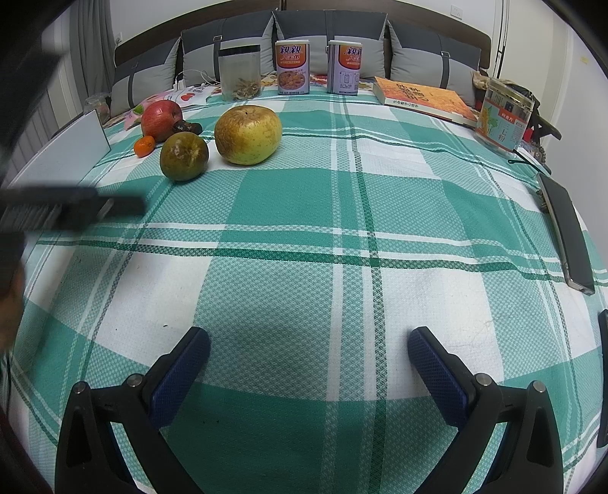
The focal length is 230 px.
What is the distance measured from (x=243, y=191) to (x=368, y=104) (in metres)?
0.31

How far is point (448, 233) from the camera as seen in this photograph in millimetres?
150

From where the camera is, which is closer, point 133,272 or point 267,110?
point 133,272

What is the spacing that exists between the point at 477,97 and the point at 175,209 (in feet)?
4.84

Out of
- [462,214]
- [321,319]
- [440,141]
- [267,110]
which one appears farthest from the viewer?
[440,141]

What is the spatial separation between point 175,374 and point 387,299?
0.11m

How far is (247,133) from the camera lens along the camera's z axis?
175mm

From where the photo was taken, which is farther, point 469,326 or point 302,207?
point 302,207

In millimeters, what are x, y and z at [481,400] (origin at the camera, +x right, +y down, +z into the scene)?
(56, 47, 46)

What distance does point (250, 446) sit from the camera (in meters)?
0.07

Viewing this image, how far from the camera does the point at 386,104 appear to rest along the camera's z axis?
34.6cm

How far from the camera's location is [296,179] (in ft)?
0.62

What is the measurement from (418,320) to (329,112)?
310 mm

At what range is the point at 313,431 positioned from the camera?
3.07 inches

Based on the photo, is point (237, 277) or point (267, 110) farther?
point (267, 110)

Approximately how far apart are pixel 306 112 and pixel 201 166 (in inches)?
7.78

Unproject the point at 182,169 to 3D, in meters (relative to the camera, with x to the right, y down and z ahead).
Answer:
(-0.107, -0.070, 0.180)

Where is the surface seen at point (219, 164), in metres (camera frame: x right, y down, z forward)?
(-0.084, -0.083, 0.213)

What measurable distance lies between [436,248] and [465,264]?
0.081 ft

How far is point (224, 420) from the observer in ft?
0.26

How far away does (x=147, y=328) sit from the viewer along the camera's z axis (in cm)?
10.7

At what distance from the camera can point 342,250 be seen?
14.1cm

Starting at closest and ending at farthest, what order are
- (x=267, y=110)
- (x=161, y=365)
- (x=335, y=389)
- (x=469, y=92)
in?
(x=161, y=365)
(x=335, y=389)
(x=267, y=110)
(x=469, y=92)
